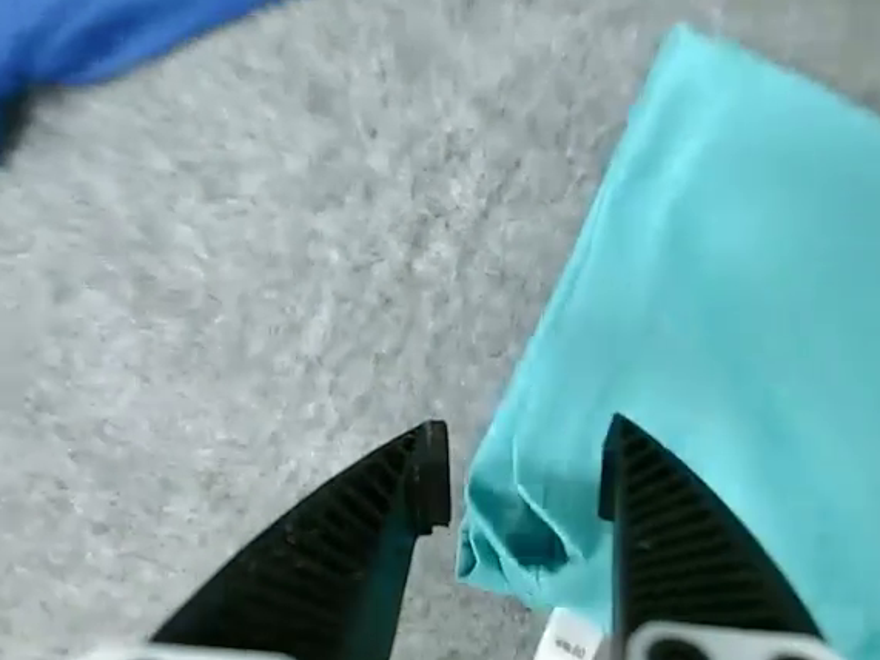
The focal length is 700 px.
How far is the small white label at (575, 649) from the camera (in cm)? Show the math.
Real size ≈ 1.7 cm
Opposite edges: (543, 634), (594, 658)
Size in pixels = √((594 − 543)² + (658 − 634)²) = 56 px
Depth = focal length × real size ÷ size in pixels = 700 × 1.7 ÷ 56 = 21.2 cm
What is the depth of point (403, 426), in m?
0.18
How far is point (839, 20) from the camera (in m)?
0.15
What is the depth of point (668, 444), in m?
0.18
